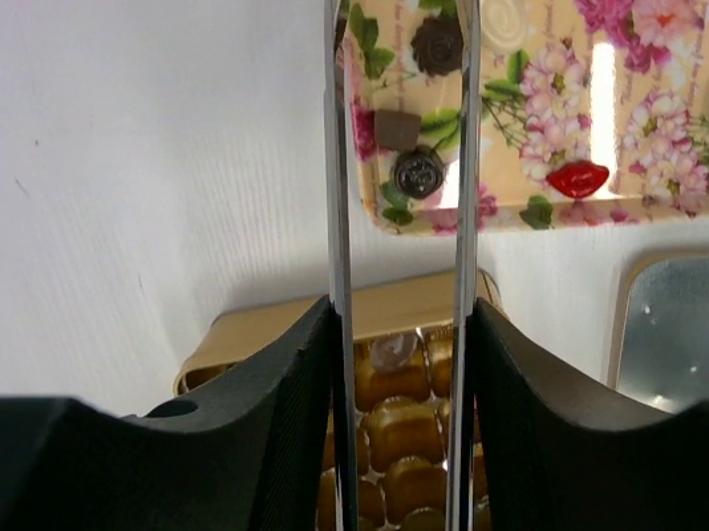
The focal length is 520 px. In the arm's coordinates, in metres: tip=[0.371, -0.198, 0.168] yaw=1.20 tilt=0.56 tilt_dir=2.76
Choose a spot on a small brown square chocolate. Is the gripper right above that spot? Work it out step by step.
Small brown square chocolate: at (396, 128)
Going straight down, the gripper lands at: (402, 196)
Gap right in the image ≈ -0.004 m
Gap up in the image ≈ 0.039 m
Image right, in the arm's axes = (cos(yaw), sin(yaw)) = (cos(1.20), sin(1.20)) = (0.362, 0.932)
Image up, in the arm's axes = (-sin(yaw), cos(yaw)) = (-0.932, 0.362)
Move = gap right × image right + gap up × image up = -0.004 × (0.362, 0.932) + 0.039 × (-0.932, 0.362) = (-0.038, 0.010) m
Target = tip + move = (0.371, -0.198) + (-0.038, 0.010) = (0.333, -0.188) m
Distance to move = √((-0.038)² + 0.010²) = 0.039 m
Lined up (within 0.02 m)? 0.039 ≥ 0.02, so no
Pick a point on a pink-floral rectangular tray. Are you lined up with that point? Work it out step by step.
Pink-floral rectangular tray: at (618, 28)
Going straight down, the gripper lands at: (402, 196)
Gap right in the image ≈ 0.107 m
Gap up in the image ≈ 0.088 m
Image right, in the arm's axes = (cos(yaw), sin(yaw)) = (cos(1.20), sin(1.20)) = (0.362, 0.932)
Image up, in the arm's axes = (-sin(yaw), cos(yaw)) = (-0.932, 0.362)
Move = gap right × image right + gap up × image up = 0.107 × (0.362, 0.932) + 0.088 × (-0.932, 0.362) = (-0.043, 0.132) m
Target = tip + move = (0.371, -0.198) + (-0.043, 0.132) = (0.328, -0.066) m
Distance to move = √((-0.043)² + 0.132²) = 0.139 m
Lined up (within 0.02 m)? 0.139 ≥ 0.02, so no
